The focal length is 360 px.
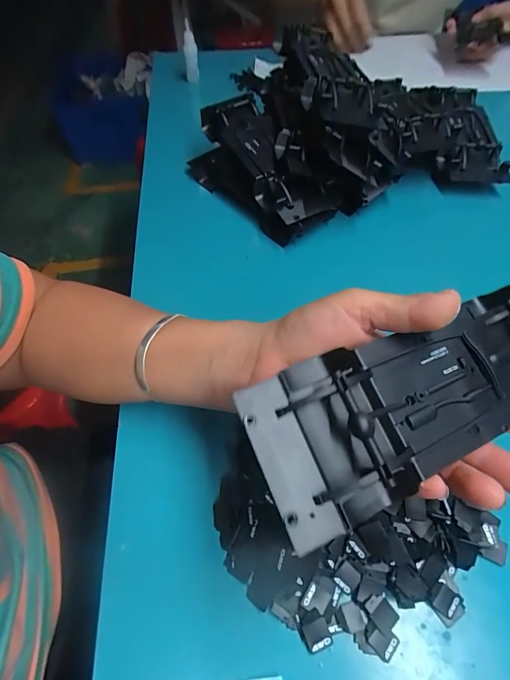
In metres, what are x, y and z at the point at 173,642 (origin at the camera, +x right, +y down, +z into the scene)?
(-0.047, 0.176, 0.208)

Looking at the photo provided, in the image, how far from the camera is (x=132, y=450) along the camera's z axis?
0.263 m

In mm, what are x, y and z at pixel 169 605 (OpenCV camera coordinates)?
(-52, 160, 217)

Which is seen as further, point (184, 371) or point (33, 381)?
point (33, 381)

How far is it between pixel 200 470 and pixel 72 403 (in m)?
0.498

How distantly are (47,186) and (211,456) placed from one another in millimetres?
1791

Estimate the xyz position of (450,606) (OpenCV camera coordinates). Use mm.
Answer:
(114, 155, 209)

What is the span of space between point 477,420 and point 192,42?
664 millimetres

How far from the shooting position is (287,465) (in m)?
0.160

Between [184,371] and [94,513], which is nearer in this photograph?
[184,371]

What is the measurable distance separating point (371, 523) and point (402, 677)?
3.00 inches

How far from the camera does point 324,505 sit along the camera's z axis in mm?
156

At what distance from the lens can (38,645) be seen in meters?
0.298

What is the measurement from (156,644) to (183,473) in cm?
9.4

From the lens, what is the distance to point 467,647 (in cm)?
20.1

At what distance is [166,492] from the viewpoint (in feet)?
0.816

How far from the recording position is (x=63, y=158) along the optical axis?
1.566 meters

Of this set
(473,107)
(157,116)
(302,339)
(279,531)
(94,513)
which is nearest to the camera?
(302,339)

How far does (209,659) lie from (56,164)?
1868 mm

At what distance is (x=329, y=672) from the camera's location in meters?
0.196

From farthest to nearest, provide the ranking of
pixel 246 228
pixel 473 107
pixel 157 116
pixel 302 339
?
1. pixel 157 116
2. pixel 473 107
3. pixel 246 228
4. pixel 302 339

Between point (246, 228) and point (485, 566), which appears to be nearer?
point (485, 566)

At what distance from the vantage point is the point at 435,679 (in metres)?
0.194
